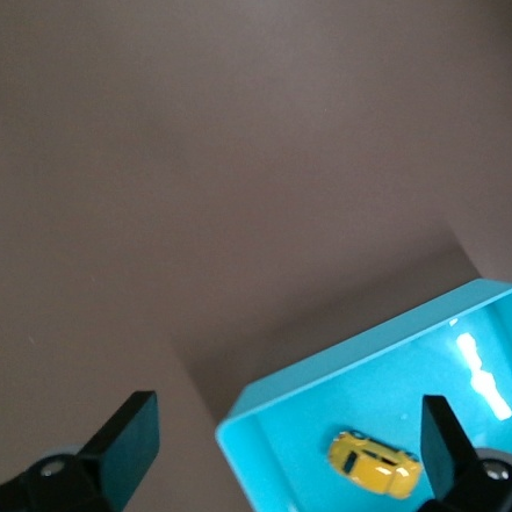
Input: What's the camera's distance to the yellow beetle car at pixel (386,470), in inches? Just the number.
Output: 19
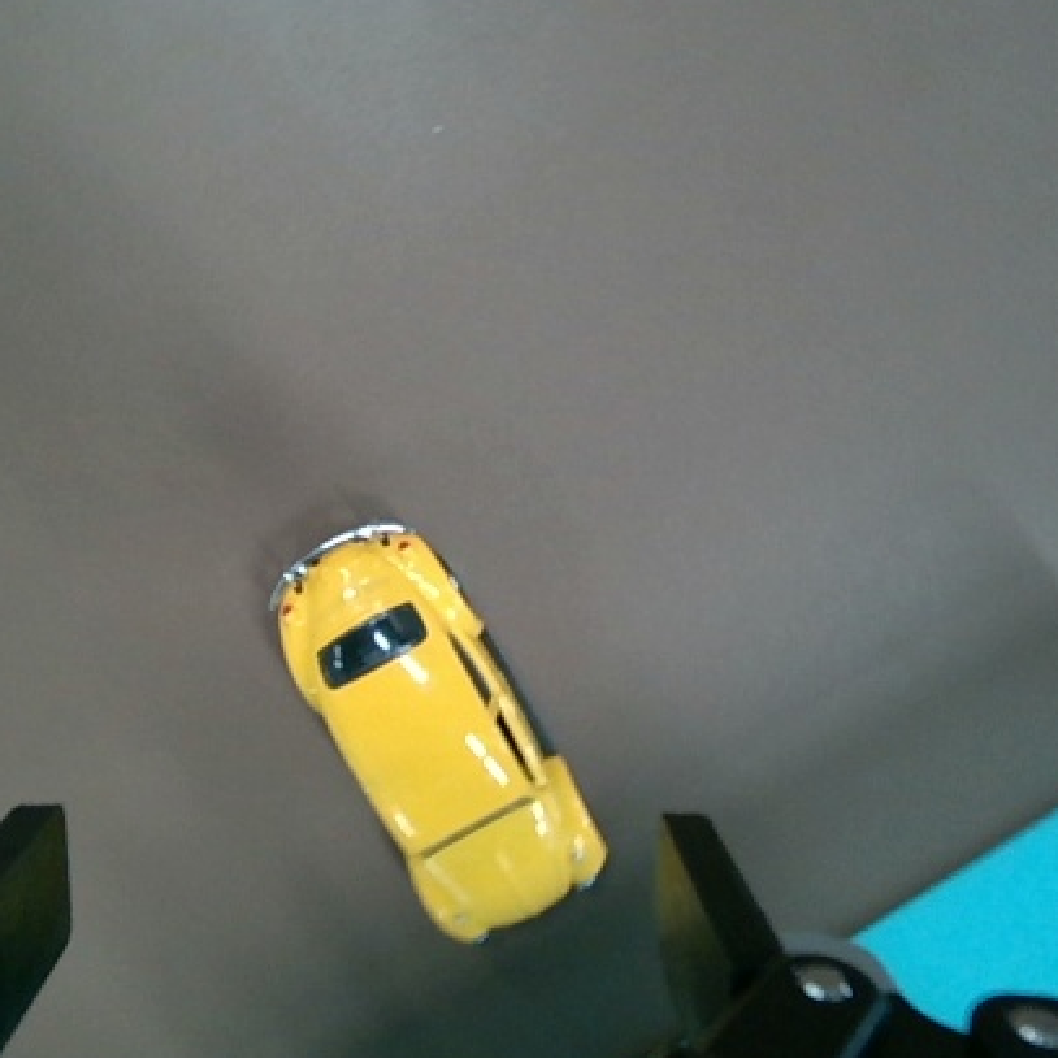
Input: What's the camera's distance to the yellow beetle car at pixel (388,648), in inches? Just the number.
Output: 9
